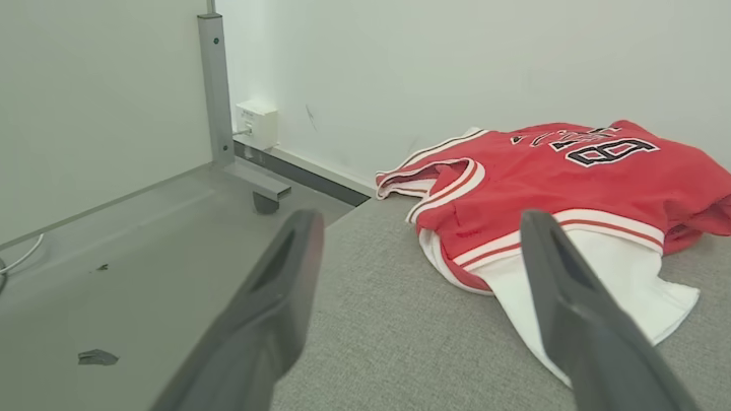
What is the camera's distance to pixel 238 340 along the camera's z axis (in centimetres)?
7.6

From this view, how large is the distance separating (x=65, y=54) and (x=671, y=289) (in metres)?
0.856

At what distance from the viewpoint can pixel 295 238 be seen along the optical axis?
97 millimetres

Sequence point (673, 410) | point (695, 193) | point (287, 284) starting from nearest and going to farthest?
point (673, 410) → point (287, 284) → point (695, 193)

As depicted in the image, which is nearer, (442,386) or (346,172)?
(442,386)

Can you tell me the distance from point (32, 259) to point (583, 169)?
0.932 m

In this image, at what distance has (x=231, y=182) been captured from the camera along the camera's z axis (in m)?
1.165

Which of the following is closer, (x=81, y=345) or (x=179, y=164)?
(x=81, y=345)

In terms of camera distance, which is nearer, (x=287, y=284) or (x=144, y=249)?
(x=287, y=284)

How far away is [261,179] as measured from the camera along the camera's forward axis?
3.410 ft

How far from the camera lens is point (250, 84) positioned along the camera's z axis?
3.759ft

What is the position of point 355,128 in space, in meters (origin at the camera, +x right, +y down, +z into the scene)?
(-0.021, -0.158, 1.012)

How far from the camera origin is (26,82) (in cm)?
74.5

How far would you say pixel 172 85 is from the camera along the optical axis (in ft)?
3.038

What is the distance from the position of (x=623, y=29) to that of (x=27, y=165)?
0.915 m

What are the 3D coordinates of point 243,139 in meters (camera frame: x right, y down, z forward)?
(-0.282, -0.152, 1.152)

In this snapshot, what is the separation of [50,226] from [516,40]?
2.685 feet

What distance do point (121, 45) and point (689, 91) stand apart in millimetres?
878

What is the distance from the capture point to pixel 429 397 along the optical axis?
0.277 meters

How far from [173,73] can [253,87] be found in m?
0.245

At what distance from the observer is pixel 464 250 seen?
1.118ft

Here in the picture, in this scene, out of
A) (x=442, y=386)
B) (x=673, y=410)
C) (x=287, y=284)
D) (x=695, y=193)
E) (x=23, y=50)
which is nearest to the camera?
(x=673, y=410)

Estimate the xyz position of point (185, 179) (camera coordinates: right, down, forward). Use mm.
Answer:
(-403, -59, 1126)
